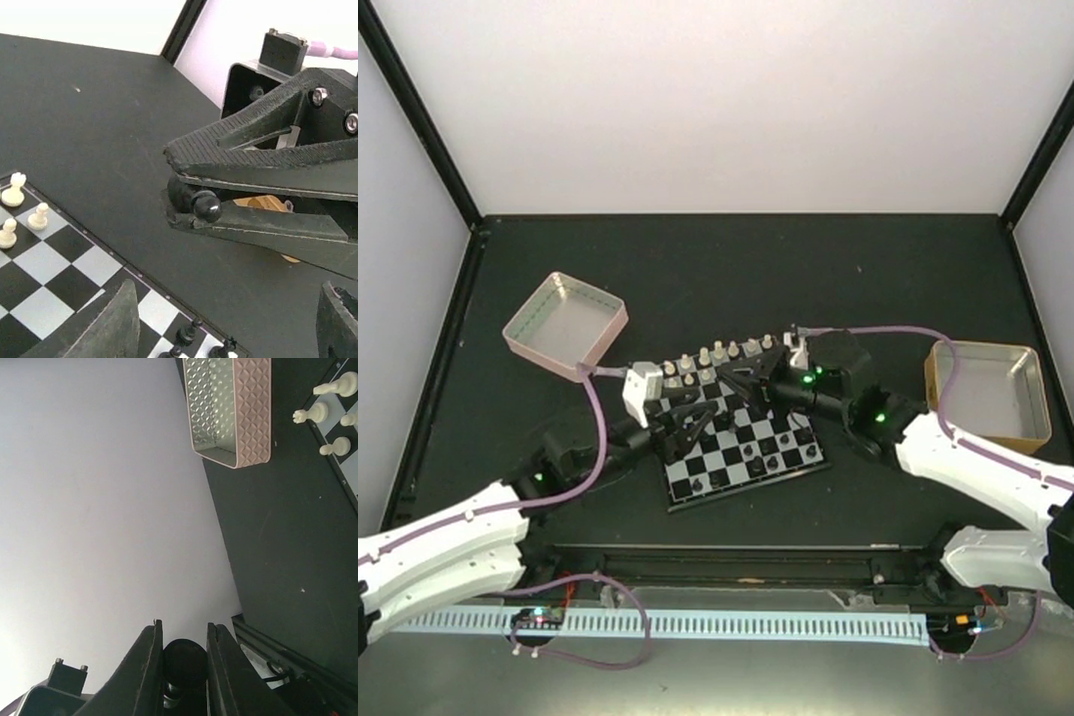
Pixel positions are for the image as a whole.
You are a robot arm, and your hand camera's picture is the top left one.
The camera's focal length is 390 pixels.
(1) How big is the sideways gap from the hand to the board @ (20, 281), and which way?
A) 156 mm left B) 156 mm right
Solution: A
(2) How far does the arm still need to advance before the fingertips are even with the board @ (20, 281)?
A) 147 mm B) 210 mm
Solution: A
